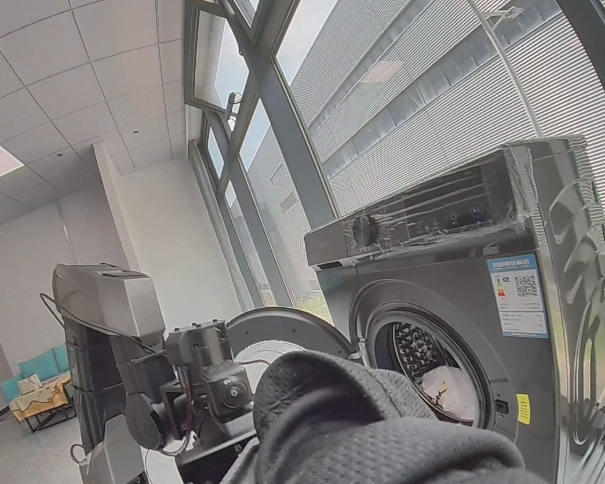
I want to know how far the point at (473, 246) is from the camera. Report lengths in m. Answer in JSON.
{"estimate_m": 0.367}
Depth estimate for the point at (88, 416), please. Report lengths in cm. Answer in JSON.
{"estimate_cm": 30.3}
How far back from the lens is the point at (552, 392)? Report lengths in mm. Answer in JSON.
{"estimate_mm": 286}
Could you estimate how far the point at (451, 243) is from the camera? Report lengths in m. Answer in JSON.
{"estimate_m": 0.396}
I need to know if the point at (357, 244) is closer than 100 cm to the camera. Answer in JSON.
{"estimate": true}
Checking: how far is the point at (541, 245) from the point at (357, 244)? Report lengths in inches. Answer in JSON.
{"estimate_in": 12.7}
